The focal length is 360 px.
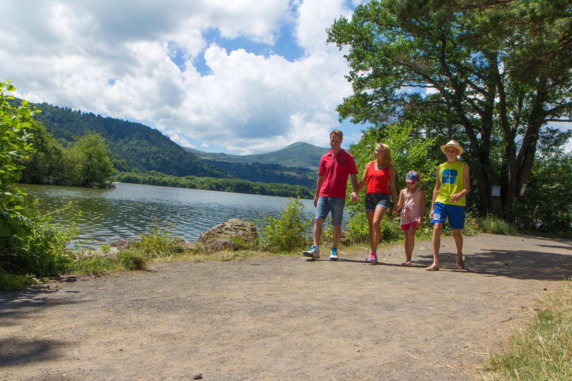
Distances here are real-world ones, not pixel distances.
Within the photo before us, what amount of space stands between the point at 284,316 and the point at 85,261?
3.26m

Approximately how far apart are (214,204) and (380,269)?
166ft

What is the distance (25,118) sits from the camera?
4.37 m

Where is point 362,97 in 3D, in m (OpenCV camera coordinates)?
(3.91, -4.78, 18.34)

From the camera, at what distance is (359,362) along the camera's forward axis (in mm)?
2348

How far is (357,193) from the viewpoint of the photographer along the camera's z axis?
20.8 feet

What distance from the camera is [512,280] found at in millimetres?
5086

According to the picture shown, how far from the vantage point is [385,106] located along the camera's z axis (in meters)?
18.6

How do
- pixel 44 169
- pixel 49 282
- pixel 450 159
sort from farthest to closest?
pixel 44 169 → pixel 450 159 → pixel 49 282

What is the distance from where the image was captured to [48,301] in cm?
348

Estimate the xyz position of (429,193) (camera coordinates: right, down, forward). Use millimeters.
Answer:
(5111, 90, 12703)

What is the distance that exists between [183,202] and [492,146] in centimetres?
4112

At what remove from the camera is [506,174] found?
18438mm

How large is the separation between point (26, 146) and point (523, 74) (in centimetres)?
989

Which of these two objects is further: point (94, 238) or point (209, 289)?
point (94, 238)

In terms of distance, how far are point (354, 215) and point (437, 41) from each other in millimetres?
10783

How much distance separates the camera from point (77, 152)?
70.2m

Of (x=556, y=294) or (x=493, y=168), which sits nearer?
(x=556, y=294)

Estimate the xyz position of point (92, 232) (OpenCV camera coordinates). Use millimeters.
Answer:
(-9209, 1995, 17031)

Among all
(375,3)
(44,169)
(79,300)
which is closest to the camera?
(79,300)

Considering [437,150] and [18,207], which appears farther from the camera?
[437,150]

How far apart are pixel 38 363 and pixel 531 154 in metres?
20.2

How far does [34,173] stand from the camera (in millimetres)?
59281
